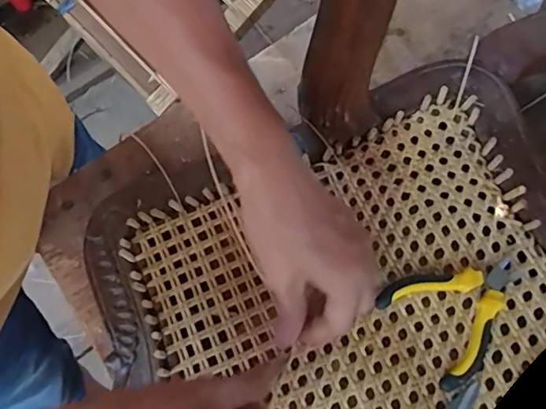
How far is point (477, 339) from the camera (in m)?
0.357
